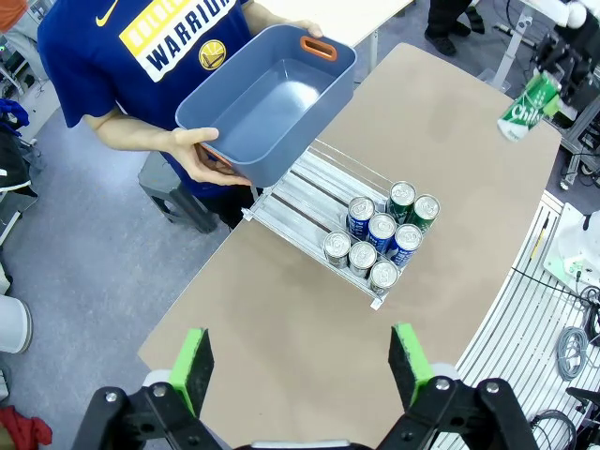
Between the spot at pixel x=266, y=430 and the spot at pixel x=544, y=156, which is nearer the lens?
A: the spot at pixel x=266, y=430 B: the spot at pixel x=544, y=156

A: the spot at pixel x=266, y=430

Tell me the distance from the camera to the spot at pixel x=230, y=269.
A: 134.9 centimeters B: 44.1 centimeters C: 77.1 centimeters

C: 77.1 centimeters

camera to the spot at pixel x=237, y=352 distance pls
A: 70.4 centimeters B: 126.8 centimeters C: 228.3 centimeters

A: 70.4 centimeters

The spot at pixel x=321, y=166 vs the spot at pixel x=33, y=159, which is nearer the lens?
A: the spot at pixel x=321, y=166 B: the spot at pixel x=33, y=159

A: the spot at pixel x=321, y=166

